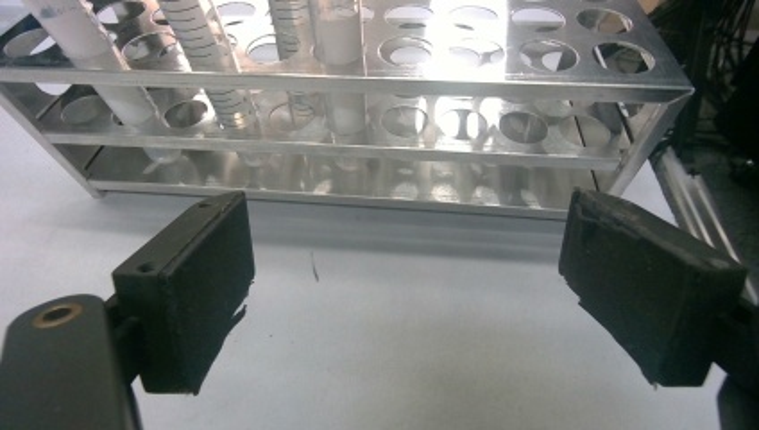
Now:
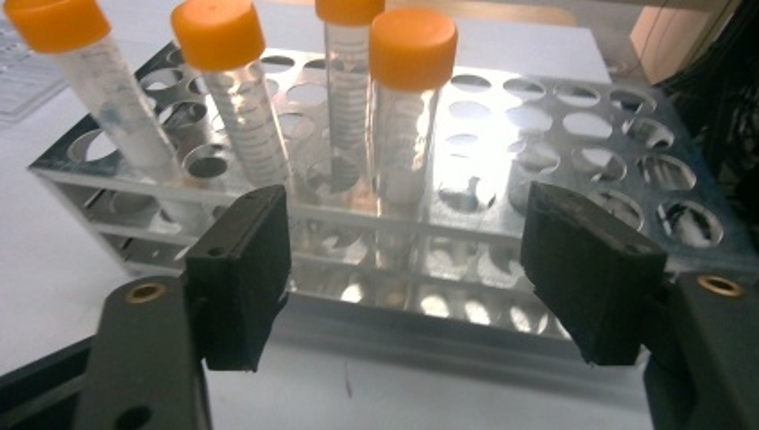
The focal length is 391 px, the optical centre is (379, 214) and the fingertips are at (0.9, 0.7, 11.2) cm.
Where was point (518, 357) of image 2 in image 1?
[485, 233]
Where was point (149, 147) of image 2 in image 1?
[84, 33]
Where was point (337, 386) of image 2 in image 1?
[304, 273]
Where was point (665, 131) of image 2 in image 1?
out of view
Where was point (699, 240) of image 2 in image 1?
[632, 70]
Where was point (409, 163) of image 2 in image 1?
[343, 11]
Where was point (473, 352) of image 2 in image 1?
[441, 232]
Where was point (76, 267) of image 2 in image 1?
[39, 195]
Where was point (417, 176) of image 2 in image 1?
[355, 26]
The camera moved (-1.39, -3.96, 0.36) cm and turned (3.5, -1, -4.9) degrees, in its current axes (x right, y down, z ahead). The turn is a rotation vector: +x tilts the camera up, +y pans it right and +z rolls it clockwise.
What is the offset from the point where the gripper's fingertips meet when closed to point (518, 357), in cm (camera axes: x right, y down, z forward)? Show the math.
In image 1: (485, 233)
Lens distortion: small
With the camera's turn undone = (485, 233) rotated by (-3.5, 1, 4.9) degrees = (490, 267)
Shift in y = 267 − 357 = -90 px
Pixels from centre = 267 − 214 = 53 px
Depth = (focal length × move down − pixels from centre × move ahead) / shift = (391 × (-3.96) − 53 × 0.36) / (-90) = (-1548.36 − 19.08) / (-90) = -1567.44 / (-90) = 17.4 cm
Right of the camera = (x − centre x) × depth / focal length = (518 − 379) × 17.4 / 391 = 6.2 cm
Down from the camera = (y − centre y) × depth / focal length = (357 − 214) × 17.4 / 391 = 6.4 cm
Offset = (right, down, depth) − fingertips = (6.2, 6.4, 17.4) − (0.9, 0.7, 11.2) = (5.3, 5.7, 6.2) cm
Would closing now pinch that exact spot? no
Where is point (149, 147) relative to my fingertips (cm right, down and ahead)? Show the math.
In image 1: (84, 33)
Lens distortion: small
With the camera's turn undone = (84, 33) rotated by (-3.5, 1, 4.9) degrees = (117, 40)
Shift in y = 40 − 147 = -107 px
Pixels from centre = 40 − 214 = -174 px
Depth = (focal length × move down − pixels from centre × move ahead) / shift = (391 × (-3.96) − (-174) × 0.36) / (-107) = (-1548.36 − (-62.64)) / (-107) = -1485.72 / (-107) = 13.9 cm
Right of the camera = (x − centre x) × depth / focal length = (149 − 379) × 13.9 / 391 = -8.2 cm
Down from the camera = (y − centre y) × depth / focal length = (147 − 214) × 13.9 / 391 = -2.4 cm
Offset = (right, down, depth) − fingertips = (-8.2, -2.4, 13.9) − (0.9, 0.7, 11.2) = (-9.1, -3.1, 2.7) cm
Would closing now pinch that exact spot? no
